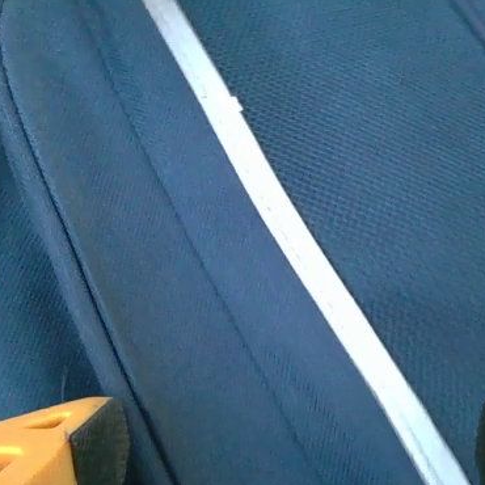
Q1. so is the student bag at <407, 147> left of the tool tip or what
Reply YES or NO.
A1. NO

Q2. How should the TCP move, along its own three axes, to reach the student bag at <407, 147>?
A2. 31 mm to the right, 27 mm up and 81 mm forward

